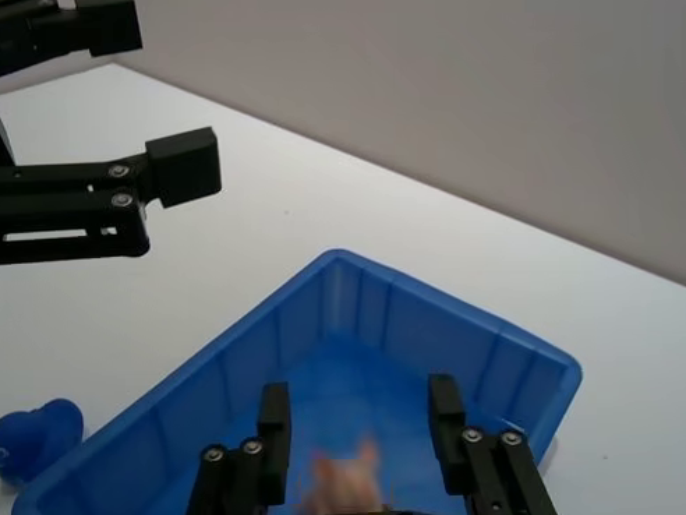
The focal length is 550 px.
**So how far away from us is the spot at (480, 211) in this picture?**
0.571 m

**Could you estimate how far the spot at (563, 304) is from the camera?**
0.464 m

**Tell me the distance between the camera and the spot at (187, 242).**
0.513 m

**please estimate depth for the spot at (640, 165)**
0.472 m

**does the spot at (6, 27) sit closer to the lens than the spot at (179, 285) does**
yes

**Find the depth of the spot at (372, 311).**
0.387 m

